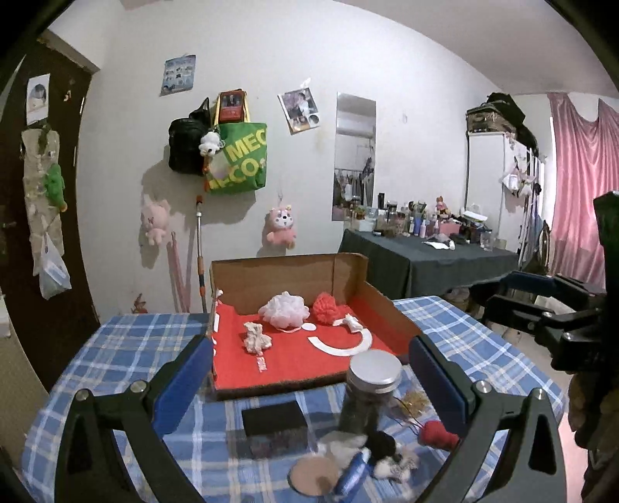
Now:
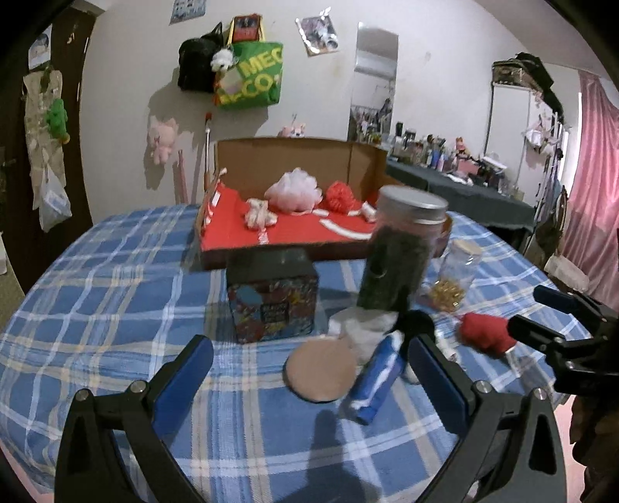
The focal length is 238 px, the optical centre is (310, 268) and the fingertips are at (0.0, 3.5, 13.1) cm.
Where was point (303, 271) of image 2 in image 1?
[297, 422]
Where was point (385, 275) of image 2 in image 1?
[355, 417]
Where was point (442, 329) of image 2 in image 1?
[405, 438]
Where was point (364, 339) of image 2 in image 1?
[343, 453]
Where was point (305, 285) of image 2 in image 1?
[299, 429]
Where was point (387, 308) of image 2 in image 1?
[361, 430]
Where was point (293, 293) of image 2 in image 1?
[291, 435]
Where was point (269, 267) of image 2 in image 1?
[272, 418]
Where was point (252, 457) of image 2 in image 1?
out of view
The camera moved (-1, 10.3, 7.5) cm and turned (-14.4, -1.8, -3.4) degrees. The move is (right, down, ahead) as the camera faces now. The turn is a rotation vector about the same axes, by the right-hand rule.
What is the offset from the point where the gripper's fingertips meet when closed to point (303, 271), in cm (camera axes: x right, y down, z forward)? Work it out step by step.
Match in image 1: (297, 422)
Lens distortion: too large to triangulate
Depth ≈ 17.5 cm
Right of the camera = (x - centre x) · depth / focal length = (303 - 310) · 17.5 / 238 = -0.5 cm
Down from the camera = (y - centre y) · depth / focal length = (271 - 268) · 17.5 / 238 = 0.2 cm
From the fingertips = (right, down, depth) - fingertips = (-0.5, 0.2, 17.5) - (0.0, 3.5, 13.1) = (-0.5, -3.3, 4.4) cm
Would closing now pinch that exact spot? no
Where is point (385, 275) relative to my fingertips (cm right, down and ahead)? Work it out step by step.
Match in image 1: (355, 417)
Lens distortion: too large to triangulate
Depth ≈ 18.5 cm
Right of the camera ≈ 6.1 cm
Down from the camera ≈ 0.6 cm
From the fingertips = (right, down, depth) - fingertips = (6.1, 0.6, 18.5) - (0.0, 3.5, 13.1) = (6.1, -2.9, 5.4) cm
Would closing now pinch that exact spot? no
